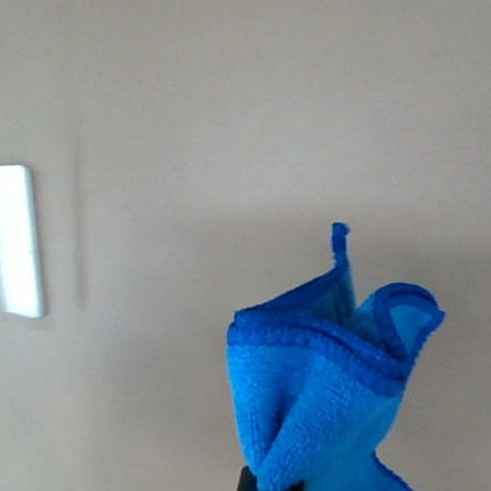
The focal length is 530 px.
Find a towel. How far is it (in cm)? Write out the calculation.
Location: (321, 364)
Edges: (231, 376), (403, 390)
Size in pixels = sqrt((403 - 231)^2 + (390 - 376)^2) = 173 px
True size ≈ 4.8 cm
Depth = focal length * true size / size in pixels = 530 * 4.8 / 173 = 14.7 cm
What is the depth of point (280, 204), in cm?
53.4
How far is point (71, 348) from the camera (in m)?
0.819
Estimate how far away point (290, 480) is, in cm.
14.2
